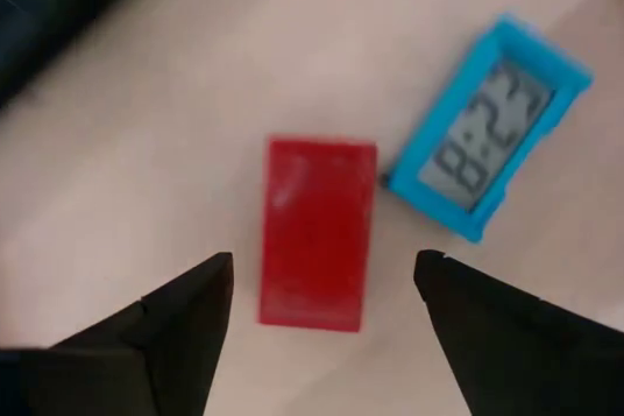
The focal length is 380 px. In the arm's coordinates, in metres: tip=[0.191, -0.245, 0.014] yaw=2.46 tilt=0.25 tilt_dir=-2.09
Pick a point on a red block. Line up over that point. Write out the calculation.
Red block: at (317, 234)
Going straight down, the gripper lands at: (331, 257)
Gap right in the image ≈ -0.005 m
Gap up in the image ≈ 0.008 m
Image right, in the arm's axes = (cos(yaw), sin(yaw)) = (cos(2.46), sin(2.46)) = (-0.777, 0.630)
Image up, in the arm's axes = (-sin(yaw), cos(yaw)) = (-0.630, -0.777)
Move = gap right × image right + gap up × image up = -0.005 × (-0.777, 0.630) + 0.008 × (-0.630, -0.777) = (-0.001, -0.009) m
New position = tip + move = (0.191, -0.245) + (-0.001, -0.009) = (0.190, -0.254) m
Length of the move = √((-0.001)² + (-0.009)²) = 0.009 m
Lined up already (within 0.02 m)? 0.009 < 0.02, so yes
